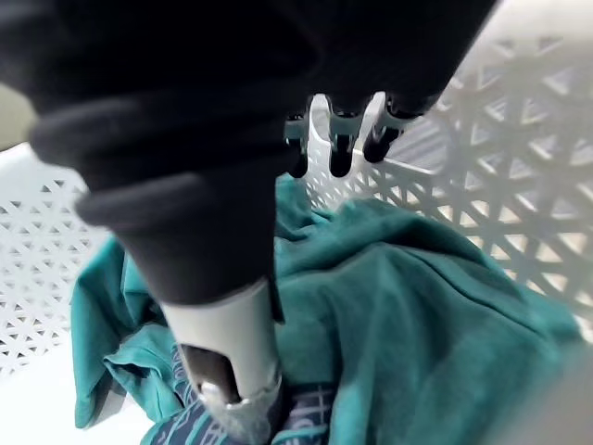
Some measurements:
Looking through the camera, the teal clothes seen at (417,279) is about 11.0 cm away.
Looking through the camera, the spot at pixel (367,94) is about 7.4 cm away.
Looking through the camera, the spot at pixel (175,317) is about 6.4 cm away.
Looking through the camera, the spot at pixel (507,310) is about 9.9 cm away.
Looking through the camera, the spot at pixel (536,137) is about 9.0 cm away.
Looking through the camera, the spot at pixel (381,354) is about 9.6 cm away.
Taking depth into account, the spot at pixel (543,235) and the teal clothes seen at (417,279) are 4.7 cm apart.
